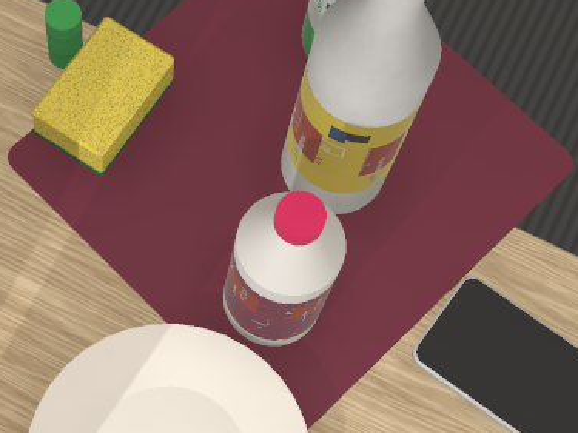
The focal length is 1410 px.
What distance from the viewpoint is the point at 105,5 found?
2.098 meters

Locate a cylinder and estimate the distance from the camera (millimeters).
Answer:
(63,31), 977 millimeters

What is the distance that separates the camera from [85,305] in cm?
97.1

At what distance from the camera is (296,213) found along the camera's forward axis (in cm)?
83.1

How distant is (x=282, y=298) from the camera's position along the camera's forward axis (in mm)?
872

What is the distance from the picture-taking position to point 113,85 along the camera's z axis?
0.988 metres

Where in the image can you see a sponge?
(104, 96)

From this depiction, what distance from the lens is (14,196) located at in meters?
0.993

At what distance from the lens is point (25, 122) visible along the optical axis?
1014 millimetres
